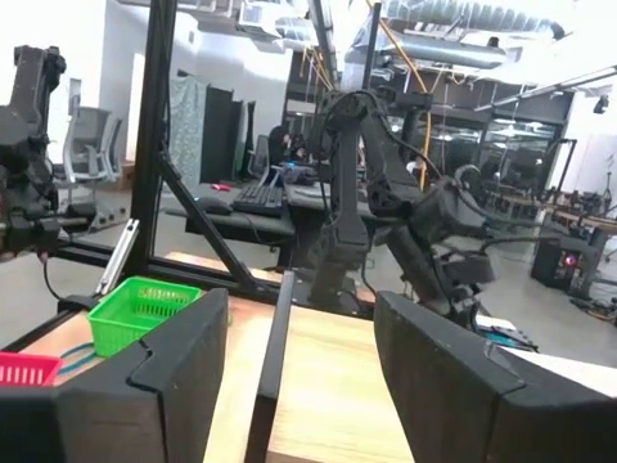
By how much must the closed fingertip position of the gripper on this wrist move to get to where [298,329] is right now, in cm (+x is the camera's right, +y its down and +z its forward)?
(-0.9, 6.4, 24.3)

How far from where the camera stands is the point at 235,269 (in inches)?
29.84

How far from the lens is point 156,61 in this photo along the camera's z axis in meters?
0.681

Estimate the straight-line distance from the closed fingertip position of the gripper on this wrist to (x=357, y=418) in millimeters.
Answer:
171

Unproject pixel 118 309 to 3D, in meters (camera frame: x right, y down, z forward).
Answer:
(-0.268, 0.110, 0.564)

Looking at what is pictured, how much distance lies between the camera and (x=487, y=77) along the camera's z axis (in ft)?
15.985

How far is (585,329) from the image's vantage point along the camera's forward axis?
3.513 m

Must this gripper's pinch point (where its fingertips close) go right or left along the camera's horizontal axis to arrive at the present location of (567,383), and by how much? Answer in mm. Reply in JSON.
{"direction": "right", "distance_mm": 38}

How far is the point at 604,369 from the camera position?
0.398 metres

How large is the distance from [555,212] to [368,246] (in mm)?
4587

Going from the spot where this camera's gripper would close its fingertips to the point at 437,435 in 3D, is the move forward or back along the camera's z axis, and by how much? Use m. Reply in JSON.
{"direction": "back", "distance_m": 0.033}

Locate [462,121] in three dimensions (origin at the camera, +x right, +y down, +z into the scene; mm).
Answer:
(1758, -1270, 4983)

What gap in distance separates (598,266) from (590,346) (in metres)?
1.309

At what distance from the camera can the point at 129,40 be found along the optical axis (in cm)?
422.1

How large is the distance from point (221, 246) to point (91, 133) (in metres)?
3.401

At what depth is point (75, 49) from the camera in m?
3.996

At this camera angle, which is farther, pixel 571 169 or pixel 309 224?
pixel 571 169

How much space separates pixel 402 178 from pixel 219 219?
0.594 m

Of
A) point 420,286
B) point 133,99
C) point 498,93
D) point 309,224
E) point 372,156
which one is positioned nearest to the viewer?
point 420,286

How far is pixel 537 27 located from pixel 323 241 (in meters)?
4.770

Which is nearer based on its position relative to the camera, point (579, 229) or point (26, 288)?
point (26, 288)

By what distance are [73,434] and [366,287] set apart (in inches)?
33.80

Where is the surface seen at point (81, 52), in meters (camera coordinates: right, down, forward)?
(-2.304, -1.825, 4.018)

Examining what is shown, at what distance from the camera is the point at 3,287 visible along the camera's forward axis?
2296mm

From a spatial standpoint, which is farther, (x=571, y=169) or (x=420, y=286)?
(x=571, y=169)

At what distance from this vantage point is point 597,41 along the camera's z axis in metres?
4.339

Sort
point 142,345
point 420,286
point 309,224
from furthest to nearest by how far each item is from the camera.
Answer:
point 309,224 > point 420,286 > point 142,345
